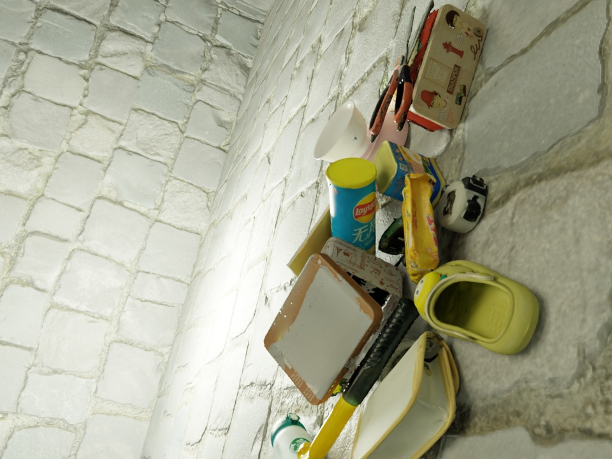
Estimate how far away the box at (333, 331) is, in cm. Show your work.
Opposite edges: (387, 262), (302, 395)
Actual size ≈ 21.9 cm
Size in the image = √((387 - 302)² + (395 - 262)²) = 158 px
Focal length ≈ 580 px
Depth = focal length × actual size / size in the image = 580 × 21.9 / 158 = 80.4 cm
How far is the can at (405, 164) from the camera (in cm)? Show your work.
Opposite edges: (372, 161), (443, 188)
Actual size ≈ 11.3 cm
Size in the image = √((443 - 372)² + (188 - 161)²) = 76 px
Depth = focal length × actual size / size in the image = 580 × 11.3 / 76 = 86.2 cm
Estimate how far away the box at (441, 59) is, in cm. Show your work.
Opposite edges: (460, 9), (424, 128)
Actual size ≈ 18.7 cm
Size in the image = √((460 - 424)² + (128 - 9)²) = 124 px
Depth = focal length × actual size / size in the image = 580 × 18.7 / 124 = 87.5 cm
